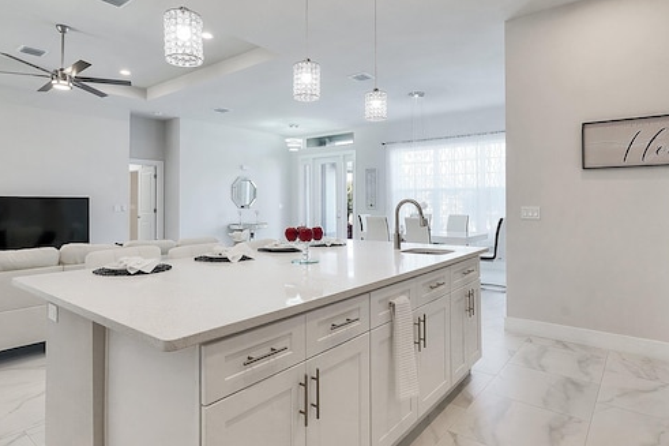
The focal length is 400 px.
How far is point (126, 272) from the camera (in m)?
1.870
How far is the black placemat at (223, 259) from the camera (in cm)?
230.8
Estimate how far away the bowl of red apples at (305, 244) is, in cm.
233.0
